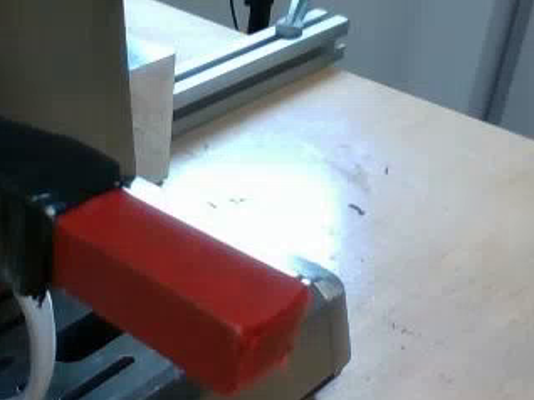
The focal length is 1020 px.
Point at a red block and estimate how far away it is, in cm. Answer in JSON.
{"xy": [219, 313], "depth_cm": 17.2}
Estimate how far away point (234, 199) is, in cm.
58.9
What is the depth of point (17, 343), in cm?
38.3
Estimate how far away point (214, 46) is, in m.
0.768
